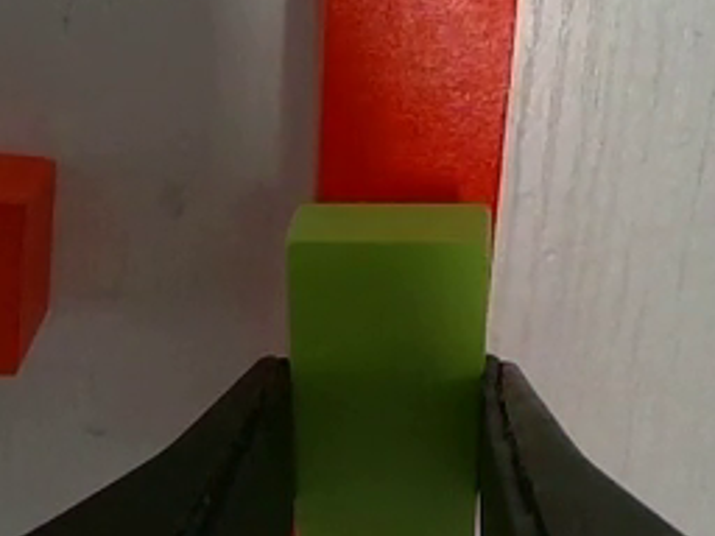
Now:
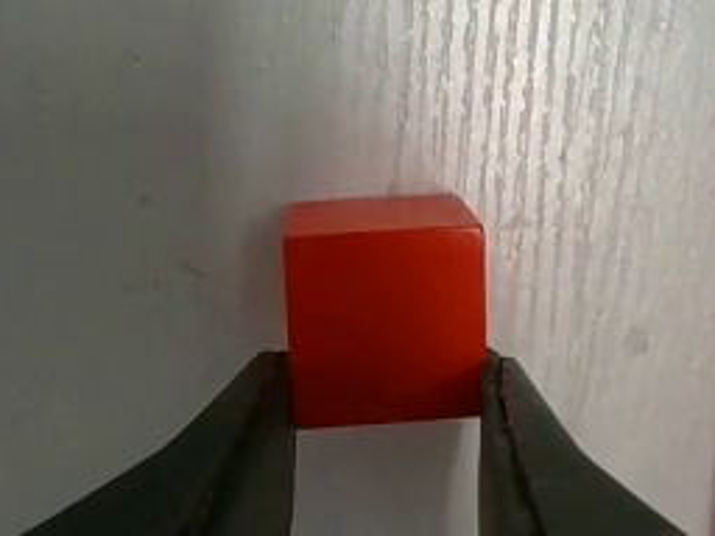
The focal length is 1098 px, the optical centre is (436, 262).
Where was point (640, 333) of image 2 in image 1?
[174, 196]
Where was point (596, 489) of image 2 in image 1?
on the gripper
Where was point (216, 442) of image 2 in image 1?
on the gripper
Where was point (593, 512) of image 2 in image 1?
on the gripper
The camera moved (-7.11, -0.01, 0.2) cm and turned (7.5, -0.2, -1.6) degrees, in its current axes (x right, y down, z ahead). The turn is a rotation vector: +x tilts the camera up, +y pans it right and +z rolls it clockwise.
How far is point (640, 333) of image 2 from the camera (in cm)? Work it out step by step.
Same point in image 1: (174, 196)
Lens distortion: small
Corrected for the turn = (174, 196) rotated by (-7.5, 0.2, 1.6) degrees = (178, 333)
Parallax in x = 178 - 640 = -462 px
Pixels from centre = 178 - 436 = -258 px
Depth = (focal length * move right - pixels from centre * move ahead) / parallax = (1098 * (-7.11) - (-258) * 0.2) / (-462) = (-7806.78 - (-51.6)) / (-462) = -7755.18 / (-462) = 16.8 cm
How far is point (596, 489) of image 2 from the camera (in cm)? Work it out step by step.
Same point in image 1: it moves with the camera, so can't triangulate
Estimated depth ≈ 9.9 cm
